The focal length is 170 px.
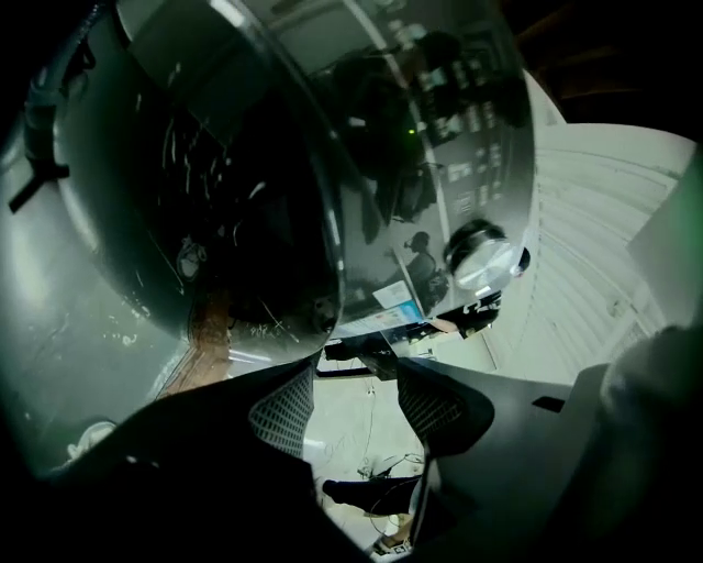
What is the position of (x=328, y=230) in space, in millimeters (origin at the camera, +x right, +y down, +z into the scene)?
(-17, -35, 113)

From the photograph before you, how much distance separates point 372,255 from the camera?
0.438 ft

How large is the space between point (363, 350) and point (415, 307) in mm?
421

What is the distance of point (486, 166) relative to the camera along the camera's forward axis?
77 millimetres

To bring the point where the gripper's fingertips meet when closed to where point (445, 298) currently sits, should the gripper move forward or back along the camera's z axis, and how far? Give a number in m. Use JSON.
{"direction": "forward", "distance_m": 0.075}

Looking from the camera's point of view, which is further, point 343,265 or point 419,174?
point 343,265

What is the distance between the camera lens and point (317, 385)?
1209mm

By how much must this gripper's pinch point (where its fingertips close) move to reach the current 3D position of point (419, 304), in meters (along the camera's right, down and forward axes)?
(0.071, -0.025, 0.079)

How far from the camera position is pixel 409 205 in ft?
0.333

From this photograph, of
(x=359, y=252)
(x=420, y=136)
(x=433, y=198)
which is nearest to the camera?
(x=420, y=136)

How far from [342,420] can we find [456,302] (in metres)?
1.697

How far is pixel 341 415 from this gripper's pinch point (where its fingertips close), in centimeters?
169.4

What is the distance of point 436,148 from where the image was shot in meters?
0.074

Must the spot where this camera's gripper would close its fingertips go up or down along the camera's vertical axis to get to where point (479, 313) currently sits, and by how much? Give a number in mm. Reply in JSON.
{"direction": "down", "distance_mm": 144}

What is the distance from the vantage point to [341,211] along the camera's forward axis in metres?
0.103

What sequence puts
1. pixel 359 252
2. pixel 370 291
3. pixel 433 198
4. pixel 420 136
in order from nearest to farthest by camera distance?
1. pixel 420 136
2. pixel 433 198
3. pixel 359 252
4. pixel 370 291

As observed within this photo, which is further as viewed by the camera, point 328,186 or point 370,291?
point 370,291

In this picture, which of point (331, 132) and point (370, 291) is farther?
point (370, 291)

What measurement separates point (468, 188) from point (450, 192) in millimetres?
13

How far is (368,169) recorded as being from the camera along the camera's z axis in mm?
86

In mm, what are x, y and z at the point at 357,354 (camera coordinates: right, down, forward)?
(17, 271, 575)

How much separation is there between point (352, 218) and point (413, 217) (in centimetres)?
4.3

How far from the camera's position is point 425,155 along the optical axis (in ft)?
0.255

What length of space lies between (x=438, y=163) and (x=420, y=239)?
0.183ft

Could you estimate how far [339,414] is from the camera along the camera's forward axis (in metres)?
1.295

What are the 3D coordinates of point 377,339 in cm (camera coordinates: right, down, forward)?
(7.8, 19.0, 51.4)

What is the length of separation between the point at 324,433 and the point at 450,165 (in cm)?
165.8
